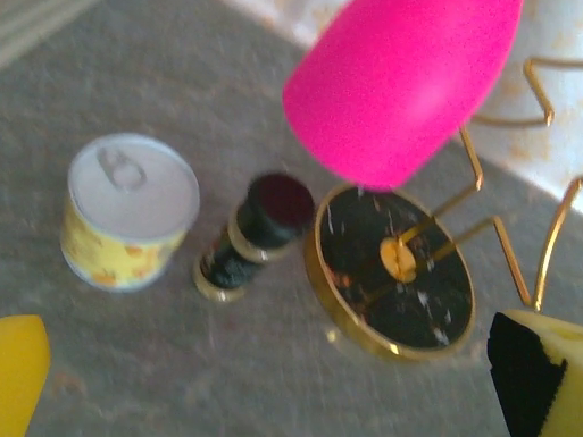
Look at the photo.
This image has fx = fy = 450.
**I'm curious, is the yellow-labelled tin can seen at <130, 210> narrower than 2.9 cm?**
no

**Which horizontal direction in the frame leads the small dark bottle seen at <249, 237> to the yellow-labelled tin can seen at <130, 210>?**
left

